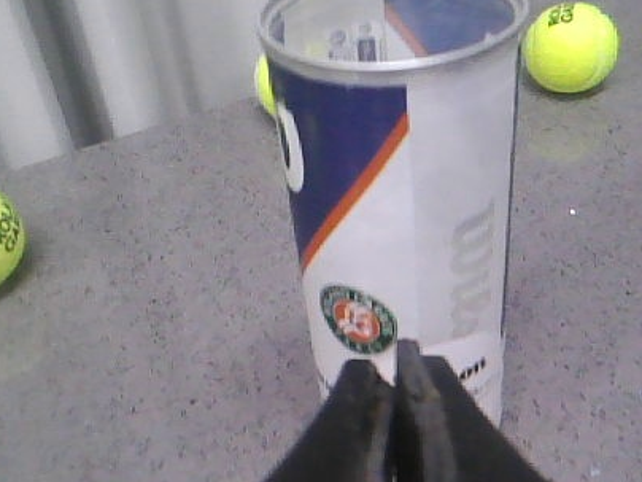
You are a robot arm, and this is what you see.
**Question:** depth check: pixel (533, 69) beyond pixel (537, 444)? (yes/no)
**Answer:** Yes

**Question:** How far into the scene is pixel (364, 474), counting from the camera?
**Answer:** Roughly 8.3 cm

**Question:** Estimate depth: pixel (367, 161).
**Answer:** Roughly 20.6 cm

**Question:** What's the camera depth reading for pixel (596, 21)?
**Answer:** Roughly 53.6 cm

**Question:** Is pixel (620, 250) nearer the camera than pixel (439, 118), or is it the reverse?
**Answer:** Pixel (439, 118)

